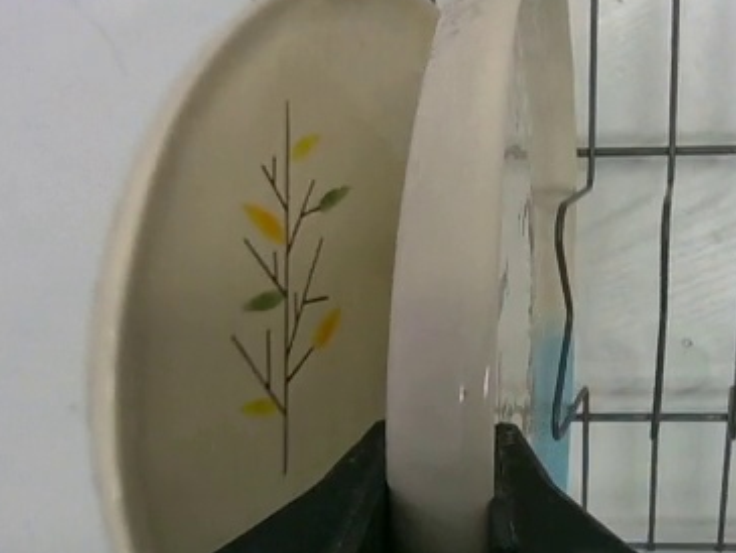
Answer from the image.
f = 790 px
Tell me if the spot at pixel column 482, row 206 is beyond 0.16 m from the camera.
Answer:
No.
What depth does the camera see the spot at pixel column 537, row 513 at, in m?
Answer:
Looks like 0.094 m.
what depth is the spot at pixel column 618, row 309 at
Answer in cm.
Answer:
Somewhere near 33.2 cm.
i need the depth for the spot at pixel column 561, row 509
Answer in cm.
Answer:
Maybe 9.4 cm.
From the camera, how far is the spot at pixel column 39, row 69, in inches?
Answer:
14.4 in or so.
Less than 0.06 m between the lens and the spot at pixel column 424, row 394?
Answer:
No.
